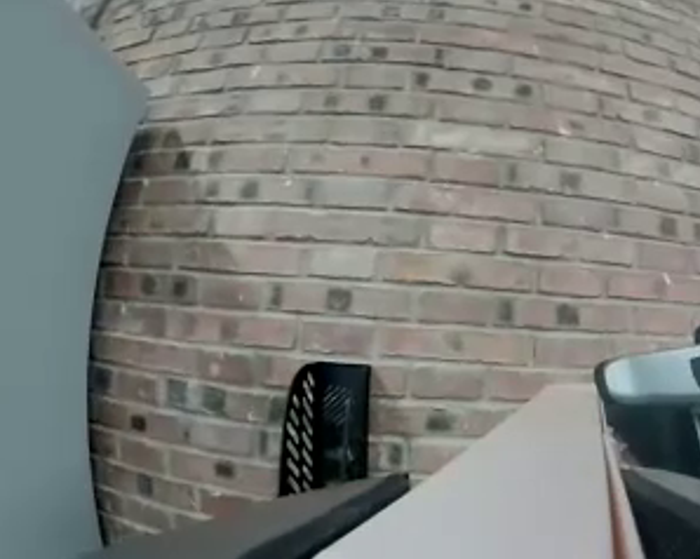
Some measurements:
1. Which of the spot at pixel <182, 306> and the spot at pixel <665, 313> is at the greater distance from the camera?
Farther: the spot at pixel <182, 306>
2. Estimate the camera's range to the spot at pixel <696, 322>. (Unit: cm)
40.5 cm, roughly.
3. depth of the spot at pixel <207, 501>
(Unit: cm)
58.0 cm, roughly.
